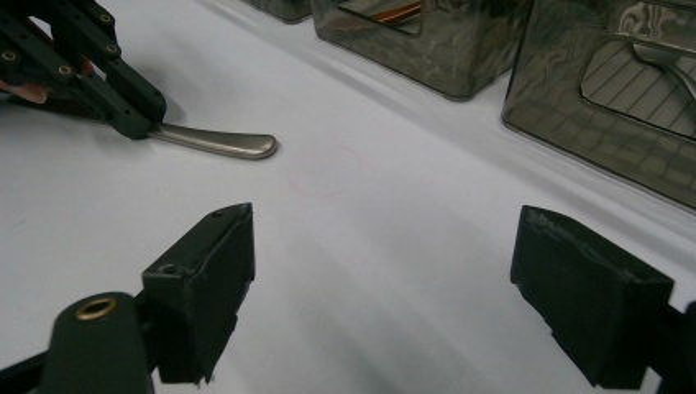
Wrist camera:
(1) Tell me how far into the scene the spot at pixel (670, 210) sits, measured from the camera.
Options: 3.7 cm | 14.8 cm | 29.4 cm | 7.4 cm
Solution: 14.8 cm
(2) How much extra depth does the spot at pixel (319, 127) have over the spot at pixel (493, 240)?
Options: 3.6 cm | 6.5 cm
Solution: 6.5 cm
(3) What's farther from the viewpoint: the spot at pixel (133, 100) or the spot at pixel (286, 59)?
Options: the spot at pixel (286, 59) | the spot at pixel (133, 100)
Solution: the spot at pixel (286, 59)
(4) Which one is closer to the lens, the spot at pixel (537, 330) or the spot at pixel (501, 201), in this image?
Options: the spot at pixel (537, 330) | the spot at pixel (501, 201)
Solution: the spot at pixel (537, 330)
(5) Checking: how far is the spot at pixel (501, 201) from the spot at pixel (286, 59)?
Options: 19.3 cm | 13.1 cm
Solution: 19.3 cm
